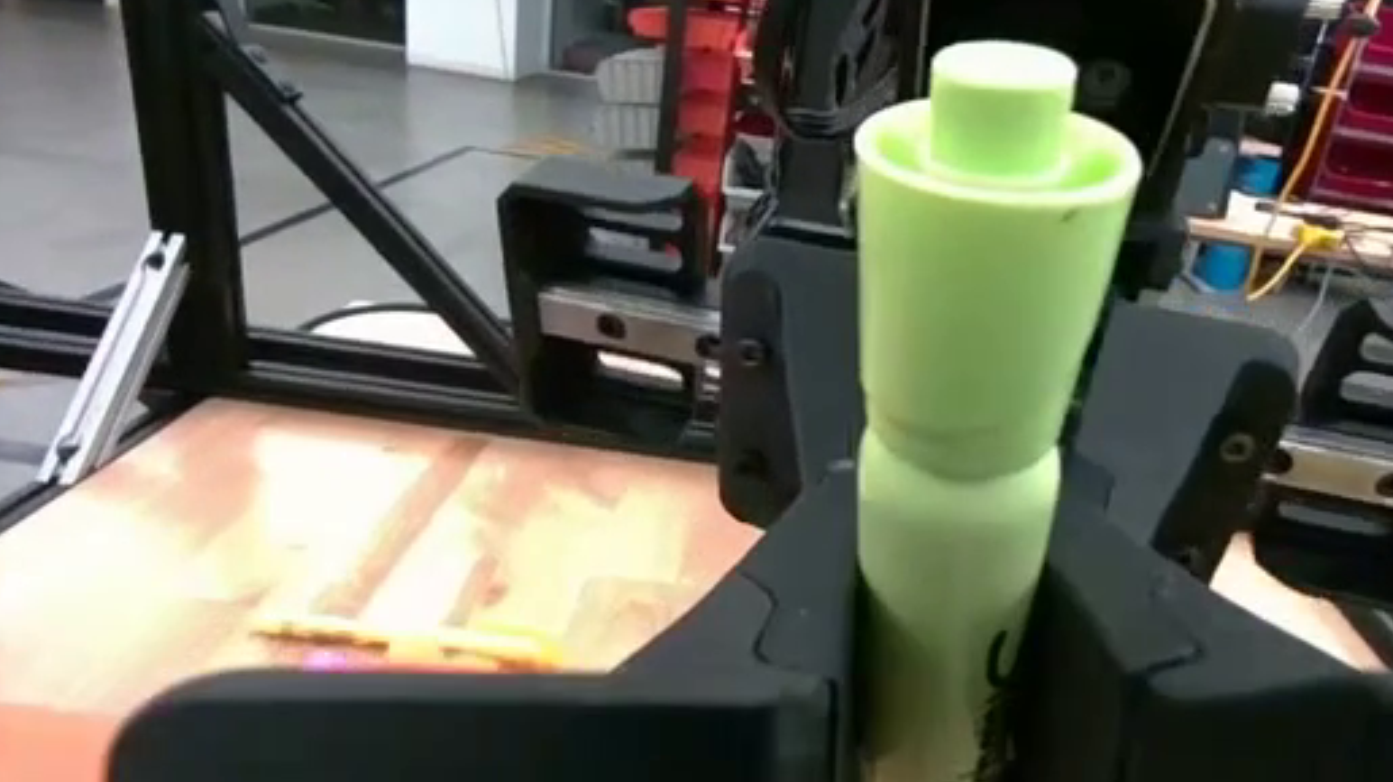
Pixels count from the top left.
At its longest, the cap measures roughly 31 mm.
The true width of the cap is 18 mm.
